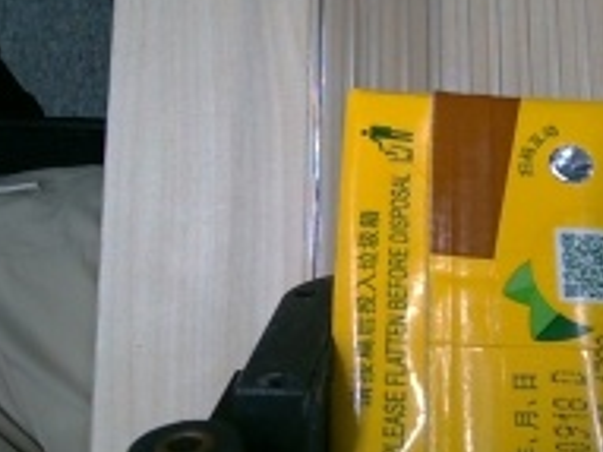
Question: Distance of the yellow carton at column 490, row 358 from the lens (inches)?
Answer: 2.6 in

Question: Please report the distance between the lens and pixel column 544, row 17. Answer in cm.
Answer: 23.7 cm

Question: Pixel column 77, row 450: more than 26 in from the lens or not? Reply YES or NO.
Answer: NO

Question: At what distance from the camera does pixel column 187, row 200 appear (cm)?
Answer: 23.8 cm

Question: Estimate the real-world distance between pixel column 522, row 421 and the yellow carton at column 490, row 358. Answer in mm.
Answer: 7 mm

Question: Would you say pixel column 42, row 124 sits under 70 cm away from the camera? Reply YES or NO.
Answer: YES

